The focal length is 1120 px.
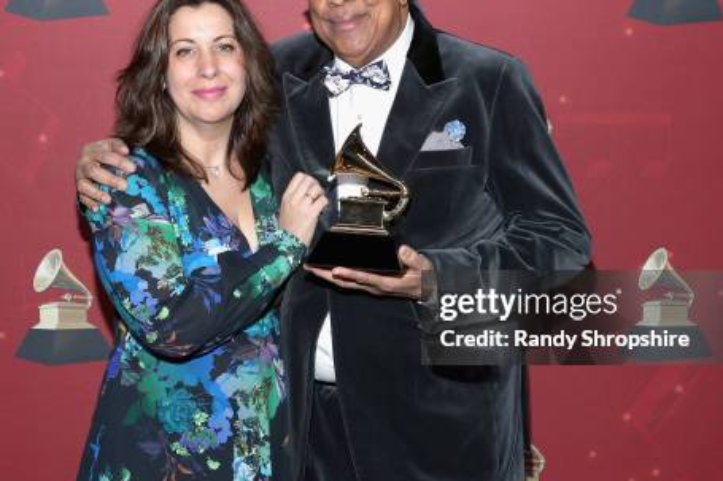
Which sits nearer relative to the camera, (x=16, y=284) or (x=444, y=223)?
(x=444, y=223)

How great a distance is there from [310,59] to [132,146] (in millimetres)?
578

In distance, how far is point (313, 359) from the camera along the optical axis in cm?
248

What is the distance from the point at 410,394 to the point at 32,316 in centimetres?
144

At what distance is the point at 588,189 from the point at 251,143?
1374 mm

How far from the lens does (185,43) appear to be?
90.6 inches

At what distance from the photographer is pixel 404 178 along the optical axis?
245cm

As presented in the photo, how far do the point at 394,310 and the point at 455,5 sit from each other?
124cm

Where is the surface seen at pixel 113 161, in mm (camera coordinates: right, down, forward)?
(-495, -158, 2213)

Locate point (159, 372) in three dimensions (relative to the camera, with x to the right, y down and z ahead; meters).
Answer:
(-0.41, 0.27, 2.25)

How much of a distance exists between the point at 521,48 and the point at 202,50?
1.35 m

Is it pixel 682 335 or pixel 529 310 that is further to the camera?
pixel 682 335

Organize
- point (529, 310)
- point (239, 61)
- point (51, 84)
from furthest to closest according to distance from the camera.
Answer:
1. point (51, 84)
2. point (529, 310)
3. point (239, 61)

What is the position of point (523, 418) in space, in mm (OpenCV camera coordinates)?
(395, 434, 2748)

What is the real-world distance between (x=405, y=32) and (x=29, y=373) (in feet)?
5.39

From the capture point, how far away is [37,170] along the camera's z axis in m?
3.35

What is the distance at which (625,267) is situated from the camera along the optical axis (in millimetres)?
3472

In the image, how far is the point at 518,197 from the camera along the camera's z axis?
2.54m

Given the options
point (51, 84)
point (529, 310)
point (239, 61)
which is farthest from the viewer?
point (51, 84)

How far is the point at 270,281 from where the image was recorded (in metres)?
2.20

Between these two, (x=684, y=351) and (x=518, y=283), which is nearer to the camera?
(x=518, y=283)

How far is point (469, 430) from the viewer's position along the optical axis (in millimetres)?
2518

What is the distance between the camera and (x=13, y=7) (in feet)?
10.8
